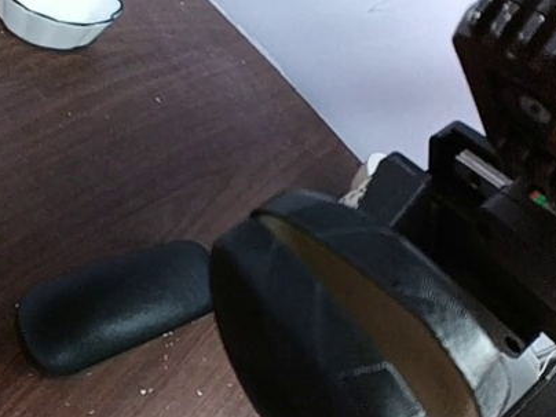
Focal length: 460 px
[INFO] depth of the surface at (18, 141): 13 inches
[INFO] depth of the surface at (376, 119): 27 inches
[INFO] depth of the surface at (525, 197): 5 inches
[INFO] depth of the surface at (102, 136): 15 inches
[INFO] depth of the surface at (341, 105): 27 inches
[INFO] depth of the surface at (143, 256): 12 inches
